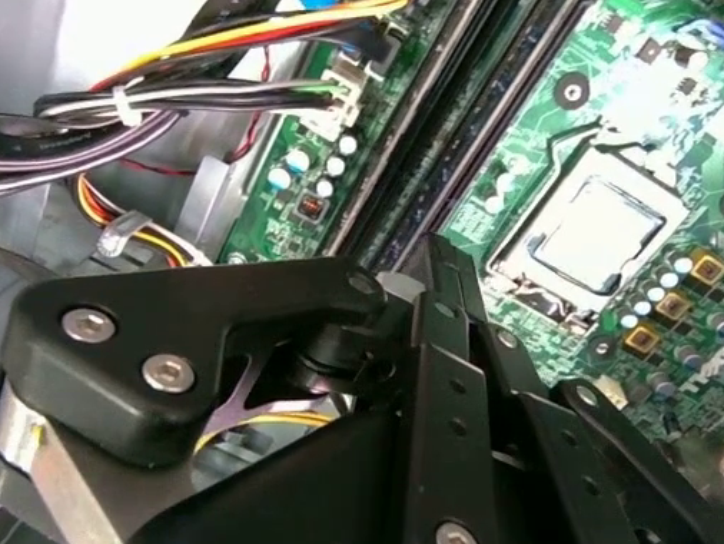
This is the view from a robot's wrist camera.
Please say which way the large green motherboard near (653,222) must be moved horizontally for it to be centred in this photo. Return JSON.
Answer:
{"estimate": "left"}
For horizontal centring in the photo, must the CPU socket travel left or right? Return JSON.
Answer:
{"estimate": "left"}
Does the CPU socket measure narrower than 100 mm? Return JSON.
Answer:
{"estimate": true}
